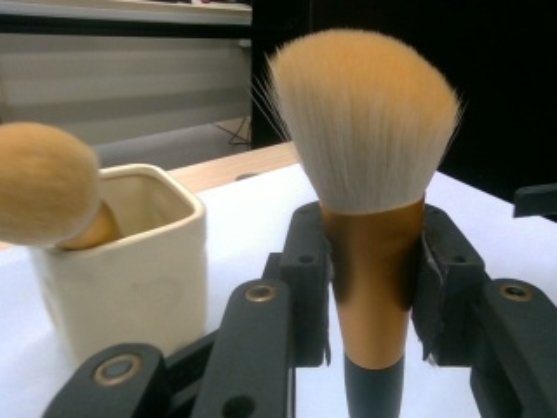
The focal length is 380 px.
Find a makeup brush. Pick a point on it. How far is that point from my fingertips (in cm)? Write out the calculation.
Where the fingertips would meet: pixel (363, 234), depth: about 11.4 cm
Makeup brush: pixel (32, 204), depth: about 13.0 cm
Ahead = object depth - fingertip depth = 13.0 - 11.4 = 1.6 cm
Right of the fingertips: about -11.4 cm
Down from the fingertips: about -0.9 cm
Straight-line distance = sqrt(ahead^2 + right^2 + down^2) = sqrt(1.6^2 + (-11.4)^2 + (-0.9)^2) = 11.5 cm
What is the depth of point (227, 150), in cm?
204.4
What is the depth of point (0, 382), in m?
0.225
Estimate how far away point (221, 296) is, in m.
0.312
